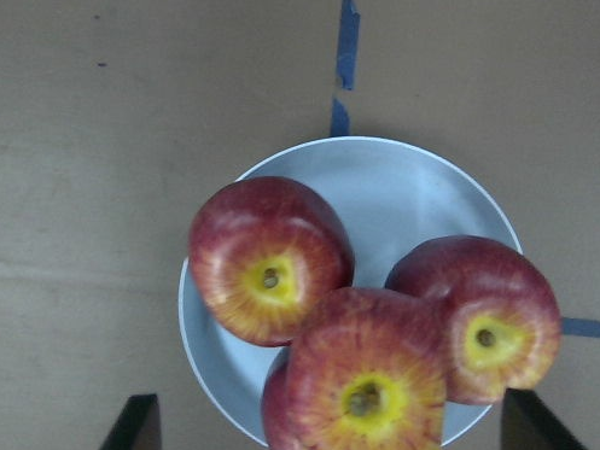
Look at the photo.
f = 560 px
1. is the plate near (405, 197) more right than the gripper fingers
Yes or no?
Yes
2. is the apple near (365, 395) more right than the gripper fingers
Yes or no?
Yes
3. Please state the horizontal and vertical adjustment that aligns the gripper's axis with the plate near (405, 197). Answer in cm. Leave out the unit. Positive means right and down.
5.0, -4.9
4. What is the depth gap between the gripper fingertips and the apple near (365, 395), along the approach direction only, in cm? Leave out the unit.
3.5
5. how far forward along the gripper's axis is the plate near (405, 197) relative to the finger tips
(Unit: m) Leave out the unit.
0.139
